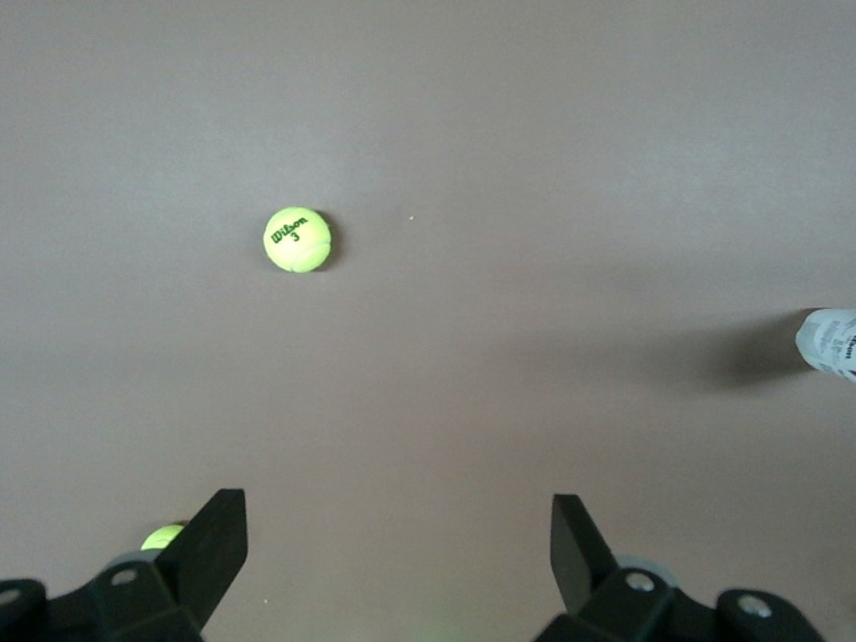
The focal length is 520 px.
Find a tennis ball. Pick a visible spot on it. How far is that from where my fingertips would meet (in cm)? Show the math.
Where the fingertips would meet: pixel (399, 522), depth ≈ 16.4 cm
Tennis ball: pixel (298, 240), depth ≈ 52.5 cm
Ahead = object depth - fingertip depth = 52.5 - 16.4 = 36.1 cm
Right of the fingertips ≈ -12.5 cm
Down from the fingertips ≈ -15.0 cm
Total distance = √(ahead² + right² + down²) = √(36.1² + (-12.5)² + (-15.0)²) = 41.0 cm
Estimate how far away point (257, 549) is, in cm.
66.4
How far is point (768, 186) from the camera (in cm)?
56.5
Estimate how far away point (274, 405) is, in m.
0.624
